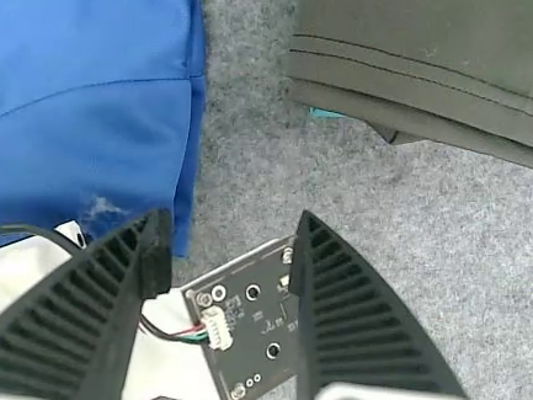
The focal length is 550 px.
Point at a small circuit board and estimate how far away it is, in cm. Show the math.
Location: (244, 303)
Edge pixels: (236, 261), (280, 382)
Span in the image = √((280 - 236)² + (382 - 261)²) = 129 px
Actual span ≈ 3.7 cm
Depth = focal length · actual span / span in the image = 550 · 3.7 / 129 = 15.8 cm
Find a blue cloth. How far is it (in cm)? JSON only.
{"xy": [6, 35], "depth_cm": 24.9}
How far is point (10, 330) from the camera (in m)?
0.089
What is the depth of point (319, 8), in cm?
22.2
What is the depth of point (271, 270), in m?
0.157
